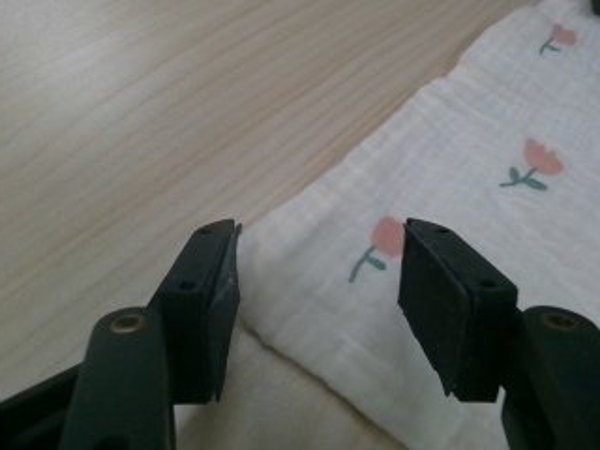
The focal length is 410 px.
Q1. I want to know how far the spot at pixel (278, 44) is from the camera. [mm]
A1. 185

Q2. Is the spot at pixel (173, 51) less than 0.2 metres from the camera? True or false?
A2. True.

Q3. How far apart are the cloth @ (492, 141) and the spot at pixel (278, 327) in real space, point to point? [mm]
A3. 122

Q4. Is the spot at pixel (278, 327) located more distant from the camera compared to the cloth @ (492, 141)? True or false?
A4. False.

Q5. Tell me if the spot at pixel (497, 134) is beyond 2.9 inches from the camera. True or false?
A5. True.

